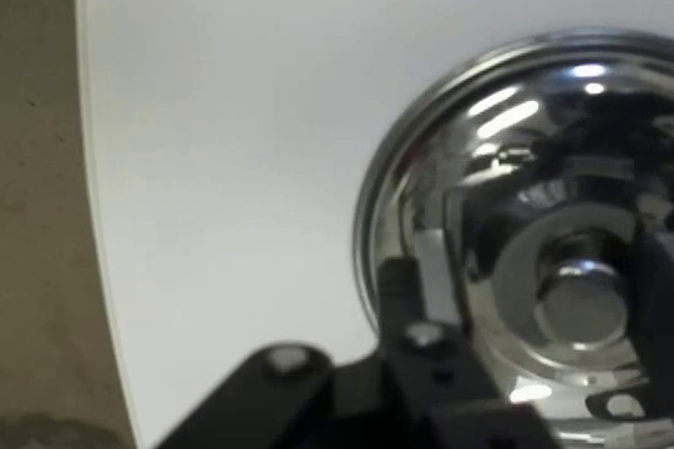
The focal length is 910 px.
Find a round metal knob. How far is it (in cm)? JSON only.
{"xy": [582, 312], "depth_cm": 17.4}
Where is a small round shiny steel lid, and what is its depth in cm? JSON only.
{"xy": [599, 135], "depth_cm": 17.4}
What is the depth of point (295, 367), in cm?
11.6
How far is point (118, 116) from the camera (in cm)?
20.3
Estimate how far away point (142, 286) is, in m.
0.22
